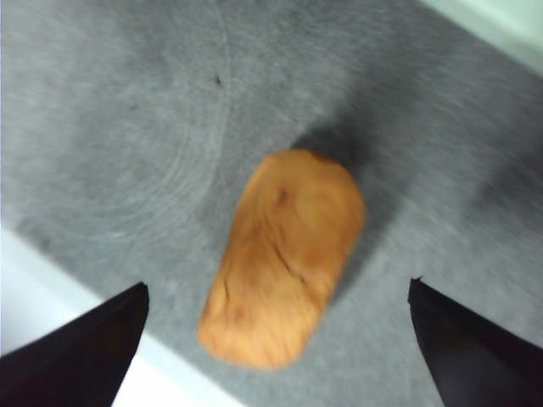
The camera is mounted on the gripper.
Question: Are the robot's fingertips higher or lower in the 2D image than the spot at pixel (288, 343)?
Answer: The robot's fingertips are higher in the 2D image.

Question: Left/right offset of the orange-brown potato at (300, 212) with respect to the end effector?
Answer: About 0.007 meters right.

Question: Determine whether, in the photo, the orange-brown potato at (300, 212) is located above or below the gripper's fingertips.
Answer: The orange-brown potato at (300, 212) appears above the gripper's fingertips in the photo.

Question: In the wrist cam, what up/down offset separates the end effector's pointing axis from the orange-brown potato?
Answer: Should be 0.021 meters up.

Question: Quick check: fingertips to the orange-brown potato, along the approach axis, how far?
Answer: 0.019 meters in the pointing direction.

